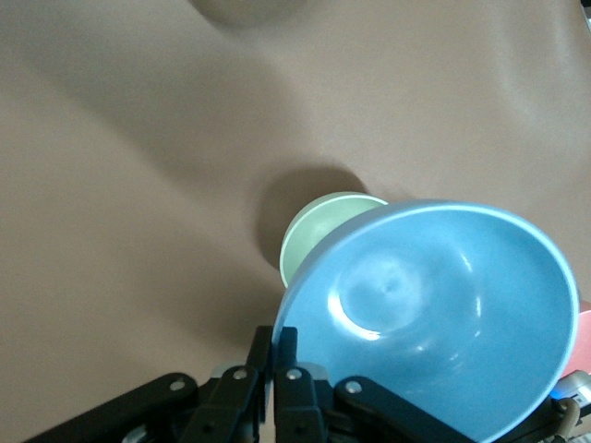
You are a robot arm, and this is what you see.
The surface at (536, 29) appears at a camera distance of 33.9 cm.
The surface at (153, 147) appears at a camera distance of 32.5 cm.
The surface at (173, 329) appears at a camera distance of 40.8 cm.
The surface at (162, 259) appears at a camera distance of 37.1 cm.
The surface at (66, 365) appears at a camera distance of 40.3 cm.
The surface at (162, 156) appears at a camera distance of 32.9 cm.
